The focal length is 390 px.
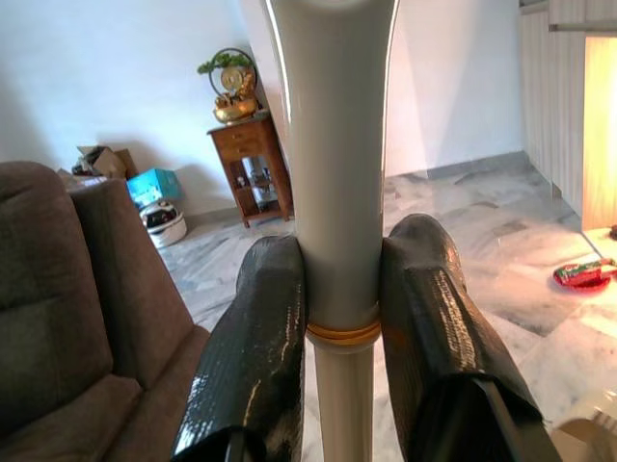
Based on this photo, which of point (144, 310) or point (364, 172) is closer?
point (364, 172)

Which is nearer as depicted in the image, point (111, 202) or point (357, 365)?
point (357, 365)

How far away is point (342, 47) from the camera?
6.7 cm

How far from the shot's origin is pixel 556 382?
1.017 meters

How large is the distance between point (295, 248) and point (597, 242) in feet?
5.762

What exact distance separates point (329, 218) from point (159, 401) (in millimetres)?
795

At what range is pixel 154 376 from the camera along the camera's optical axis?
0.755m

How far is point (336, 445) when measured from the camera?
0.427ft

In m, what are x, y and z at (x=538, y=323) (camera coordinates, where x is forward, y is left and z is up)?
(1.210, -0.706, -0.296)

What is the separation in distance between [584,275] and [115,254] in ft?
4.575

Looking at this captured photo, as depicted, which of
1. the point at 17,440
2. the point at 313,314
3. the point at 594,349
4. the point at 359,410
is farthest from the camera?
the point at 594,349

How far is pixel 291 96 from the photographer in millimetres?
76

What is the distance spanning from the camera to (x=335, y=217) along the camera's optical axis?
0.083 metres

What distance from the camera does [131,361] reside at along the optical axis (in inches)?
28.77

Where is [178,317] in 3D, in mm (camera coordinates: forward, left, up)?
(835, 284, -189)

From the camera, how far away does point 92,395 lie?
68.3 centimetres

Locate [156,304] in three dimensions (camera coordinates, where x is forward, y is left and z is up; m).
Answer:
(0.779, 0.310, -0.151)

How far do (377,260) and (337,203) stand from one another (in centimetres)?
1.8

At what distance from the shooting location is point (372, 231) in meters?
0.086

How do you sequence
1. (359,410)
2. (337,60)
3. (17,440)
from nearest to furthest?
(337,60) < (359,410) < (17,440)

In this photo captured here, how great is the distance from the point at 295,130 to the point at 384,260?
0.036 metres

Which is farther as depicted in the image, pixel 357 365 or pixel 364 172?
pixel 357 365

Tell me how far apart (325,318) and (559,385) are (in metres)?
1.181
